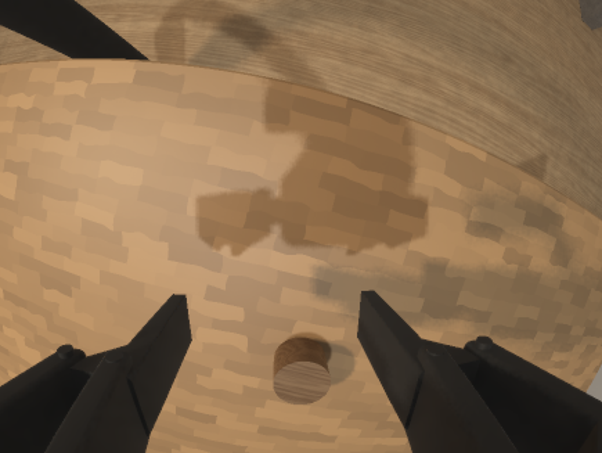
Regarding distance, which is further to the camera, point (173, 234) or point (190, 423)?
point (190, 423)

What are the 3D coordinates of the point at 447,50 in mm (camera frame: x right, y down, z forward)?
(574, -681, 950)

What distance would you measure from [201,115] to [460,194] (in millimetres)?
173

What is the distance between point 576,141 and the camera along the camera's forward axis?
1.048 meters

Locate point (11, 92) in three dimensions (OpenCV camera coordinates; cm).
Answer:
(-22.9, -11.3, 14.7)

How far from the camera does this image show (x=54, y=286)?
0.579 ft

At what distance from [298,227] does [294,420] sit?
156 mm

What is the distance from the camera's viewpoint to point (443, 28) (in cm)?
93.2

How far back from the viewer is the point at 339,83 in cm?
95.3

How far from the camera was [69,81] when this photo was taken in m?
0.153

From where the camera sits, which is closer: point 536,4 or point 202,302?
point 202,302

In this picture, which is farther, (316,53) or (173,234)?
(316,53)

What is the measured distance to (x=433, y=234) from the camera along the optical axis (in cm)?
18.9

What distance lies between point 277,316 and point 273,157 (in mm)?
100

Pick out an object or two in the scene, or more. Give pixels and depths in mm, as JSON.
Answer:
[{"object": "cylinder", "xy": [301, 371], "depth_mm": 168}]

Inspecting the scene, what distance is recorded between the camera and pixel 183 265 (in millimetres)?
181

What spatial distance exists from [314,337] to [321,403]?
63mm

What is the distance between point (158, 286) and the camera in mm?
182
